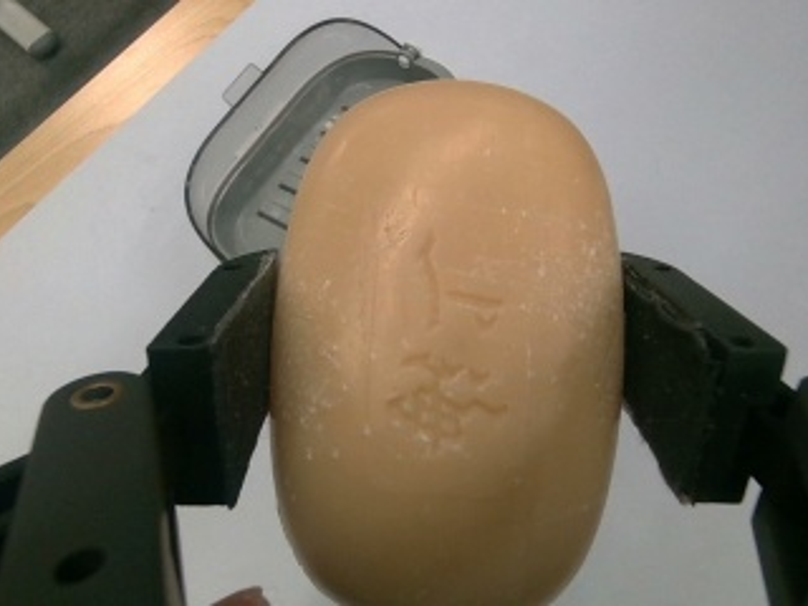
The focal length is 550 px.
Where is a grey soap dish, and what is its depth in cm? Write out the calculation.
Location: (276, 178)
Opposite edges: (193, 226), (387, 34)
Apparent size = sqrt((387 - 193)**2 + (226 - 34)**2) = 273 px
Physical size ~ 12.3 cm
Depth = focal length * physical size / apparent size = 550 * 12.3 / 273 = 24.8 cm
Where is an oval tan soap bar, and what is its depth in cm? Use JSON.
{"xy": [445, 342], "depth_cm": 8.0}
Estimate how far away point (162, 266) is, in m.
0.275
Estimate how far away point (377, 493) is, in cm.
7.8
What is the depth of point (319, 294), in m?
0.087
